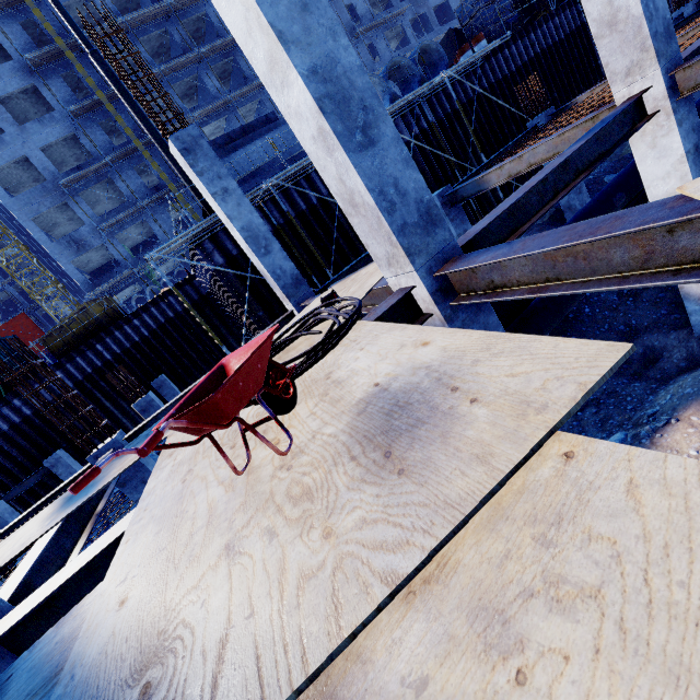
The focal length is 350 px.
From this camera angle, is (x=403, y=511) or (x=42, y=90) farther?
(x=42, y=90)

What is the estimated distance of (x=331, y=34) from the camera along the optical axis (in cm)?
298

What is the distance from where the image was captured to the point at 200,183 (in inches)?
284

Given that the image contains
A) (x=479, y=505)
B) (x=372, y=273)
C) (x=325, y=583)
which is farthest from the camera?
(x=372, y=273)

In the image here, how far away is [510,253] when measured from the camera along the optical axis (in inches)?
108

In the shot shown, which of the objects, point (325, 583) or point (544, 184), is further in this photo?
point (544, 184)

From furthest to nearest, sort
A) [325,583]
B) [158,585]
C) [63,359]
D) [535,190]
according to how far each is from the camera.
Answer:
1. [63,359]
2. [535,190]
3. [158,585]
4. [325,583]

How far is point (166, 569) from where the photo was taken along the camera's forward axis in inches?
65.5

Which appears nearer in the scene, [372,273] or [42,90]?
[372,273]

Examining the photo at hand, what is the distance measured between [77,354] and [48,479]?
19.6ft

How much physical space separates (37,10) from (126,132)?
906 cm

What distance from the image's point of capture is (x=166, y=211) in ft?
104

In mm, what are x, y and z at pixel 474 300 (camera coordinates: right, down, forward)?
(1184, -475, 3338)

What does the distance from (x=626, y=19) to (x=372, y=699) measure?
763cm

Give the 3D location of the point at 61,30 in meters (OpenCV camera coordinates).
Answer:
(-23.04, -25.58, 27.98)

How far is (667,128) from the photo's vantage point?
5.18 meters

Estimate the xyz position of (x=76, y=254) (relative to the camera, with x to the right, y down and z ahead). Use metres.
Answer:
(-22.82, -7.97, 29.16)

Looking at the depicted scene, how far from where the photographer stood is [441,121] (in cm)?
1467

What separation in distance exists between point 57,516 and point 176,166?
1098 centimetres

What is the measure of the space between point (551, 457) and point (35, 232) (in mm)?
38579

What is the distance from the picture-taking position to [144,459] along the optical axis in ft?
23.7

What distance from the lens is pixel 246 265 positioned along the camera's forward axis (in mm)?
11859

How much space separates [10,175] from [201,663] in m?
42.7
